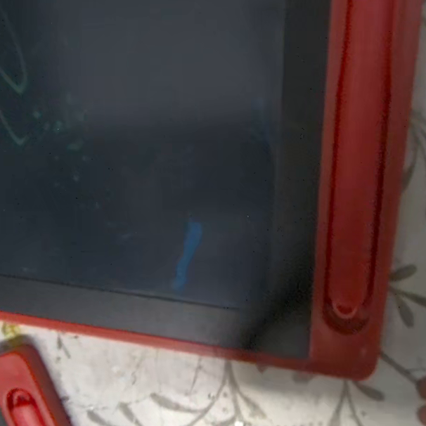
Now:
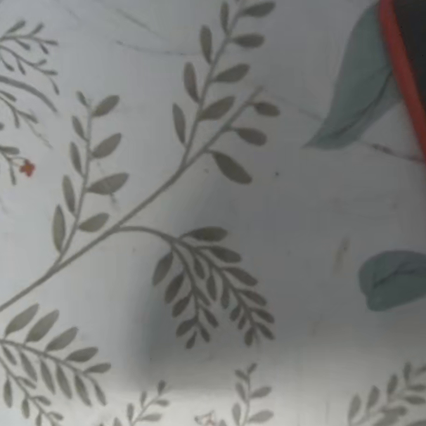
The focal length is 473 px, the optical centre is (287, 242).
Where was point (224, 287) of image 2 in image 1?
out of view
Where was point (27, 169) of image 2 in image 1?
out of view
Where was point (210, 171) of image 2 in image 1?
out of view
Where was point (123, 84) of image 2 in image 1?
out of view
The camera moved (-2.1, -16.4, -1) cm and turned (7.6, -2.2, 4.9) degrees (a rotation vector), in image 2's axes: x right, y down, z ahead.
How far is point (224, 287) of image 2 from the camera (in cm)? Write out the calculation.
Match in image 1: out of view, so can't triangulate
Depth by eye ~ 10.4 cm
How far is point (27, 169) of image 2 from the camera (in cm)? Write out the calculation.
Match in image 1: out of view, so can't triangulate
Depth by eye ~ 11.4 cm
